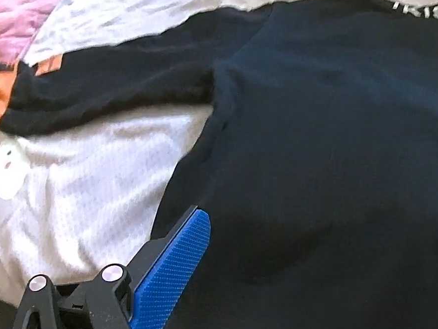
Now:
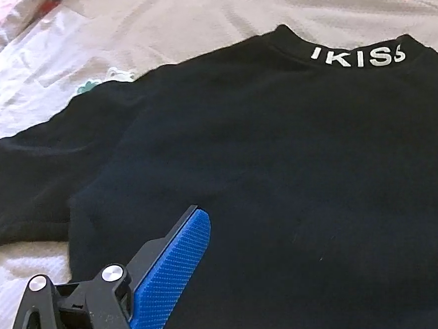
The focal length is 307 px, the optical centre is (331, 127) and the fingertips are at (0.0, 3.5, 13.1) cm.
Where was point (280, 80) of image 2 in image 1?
[373, 17]
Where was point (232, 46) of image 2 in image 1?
out of view
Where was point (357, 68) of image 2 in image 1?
[424, 18]
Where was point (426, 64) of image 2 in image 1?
out of view
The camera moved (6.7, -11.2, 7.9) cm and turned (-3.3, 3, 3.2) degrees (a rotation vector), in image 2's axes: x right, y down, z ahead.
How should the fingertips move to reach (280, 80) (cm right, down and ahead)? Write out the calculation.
Same point in image 1: (373, 17)
Lens distortion: too large to triangulate
Depth ≈ 25.7 cm
Right of the camera = (x − centre x) × depth / focal length = (280 − 331) × 25.7 / 307 = -4.3 cm
Down from the camera = (y − centre y) × depth / focal length = (80 − 127) × 25.7 / 307 = -3.9 cm
From the fingertips = (right, down, depth) − fingertips = (-4.3, -3.9, 25.7) − (0.0, 3.5, 13.1) = (-4.3, -7.4, 12.6) cm
Would closing now pinch that exact spot? no
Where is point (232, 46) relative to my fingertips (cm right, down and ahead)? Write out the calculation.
Same point in image 1: out of view, so can't triangulate
Depth ≈ 26.8 cm
Right of the camera ≈ -9.2 cm
Down from the camera ≈ -7.5 cm
From the fingertips = (right, down, depth) − fingertips = (-9.2, -7.5, 26.8) − (0.0, 3.5, 13.1) = (-9.2, -11.0, 13.7) cm
Would closing now pinch that exact spot? no
